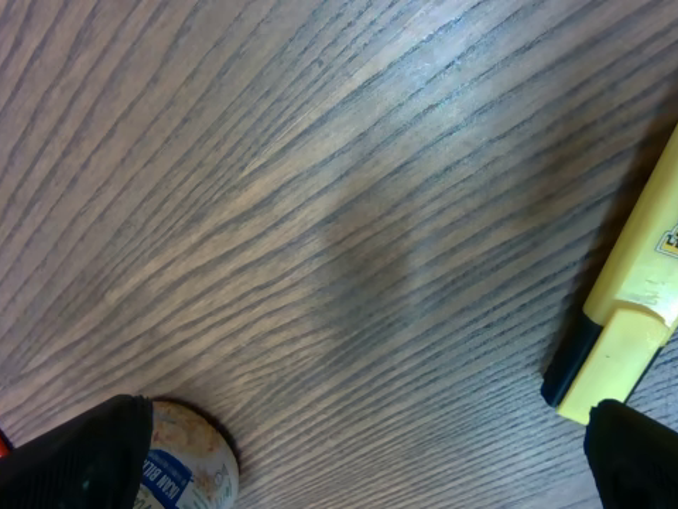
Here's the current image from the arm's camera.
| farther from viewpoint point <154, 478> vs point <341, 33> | Point <154, 478>. |
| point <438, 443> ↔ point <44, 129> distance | 20.1 centimetres. |
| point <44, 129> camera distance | 19.1 centimetres. |
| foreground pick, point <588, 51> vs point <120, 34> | Point <588, 51>. |
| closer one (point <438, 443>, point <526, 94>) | Point <526, 94>. |
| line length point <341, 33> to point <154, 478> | 17.1 centimetres. |
